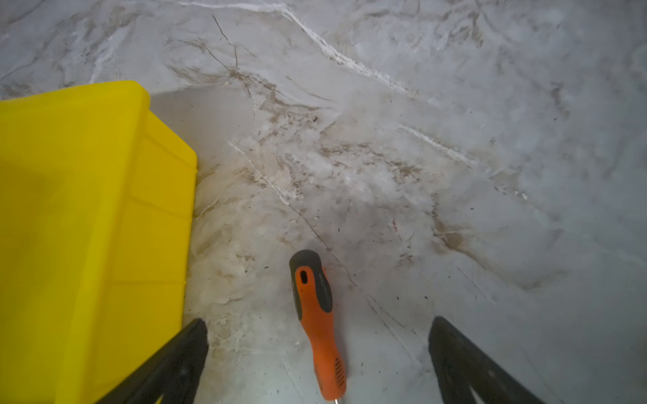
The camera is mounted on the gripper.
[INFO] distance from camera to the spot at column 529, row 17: 22.2 cm
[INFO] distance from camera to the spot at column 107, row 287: 11.4 cm
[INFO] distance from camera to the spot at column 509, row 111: 19.4 cm
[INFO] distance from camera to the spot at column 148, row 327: 14.0 cm
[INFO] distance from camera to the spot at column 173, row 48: 26.8 cm
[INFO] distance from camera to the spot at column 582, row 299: 14.8 cm
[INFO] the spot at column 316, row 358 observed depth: 14.2 cm
